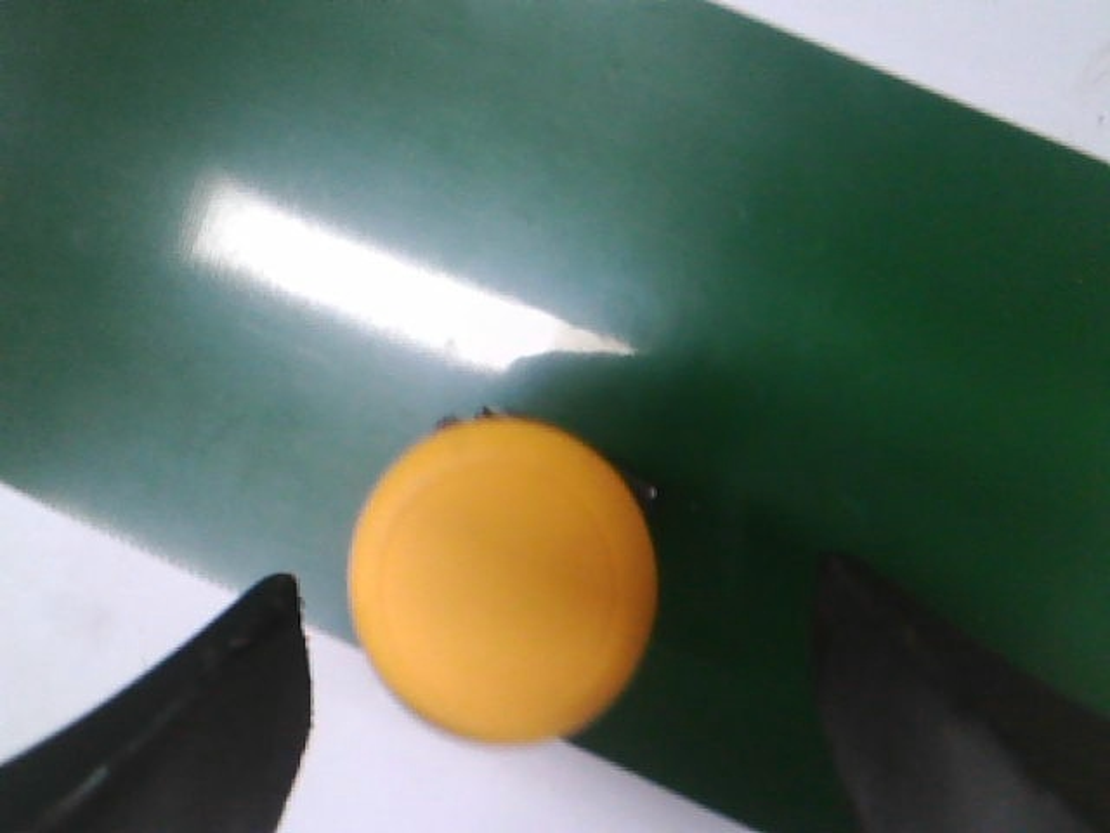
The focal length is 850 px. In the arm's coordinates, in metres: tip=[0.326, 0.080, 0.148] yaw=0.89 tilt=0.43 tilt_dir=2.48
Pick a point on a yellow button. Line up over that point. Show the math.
Yellow button: at (505, 578)
Going straight down, the gripper lands at: (571, 630)
Error right in the picture: about -0.008 m
Error up in the picture: about 0.007 m
Picture right, in the arm's axes = (cos(yaw), sin(yaw)) = (cos(0.89), sin(0.89)) = (0.629, 0.777)
Picture up, in the arm's axes = (-sin(yaw), cos(yaw)) = (-0.777, 0.629)
Move = error right * picture right + error up * picture up = -0.008 * (0.629, 0.777) + 0.007 * (-0.777, 0.629) = (-0.010, -0.002) m
Goal = tip + move = (0.326, 0.080) + (-0.010, -0.002) = (0.316, 0.078) m
Length of the move = sqrt((-0.010)^2 + (-0.002)^2) = 0.010 m
Lined up before moving (within 0.02 m)? 0.010 < 0.02, so yes
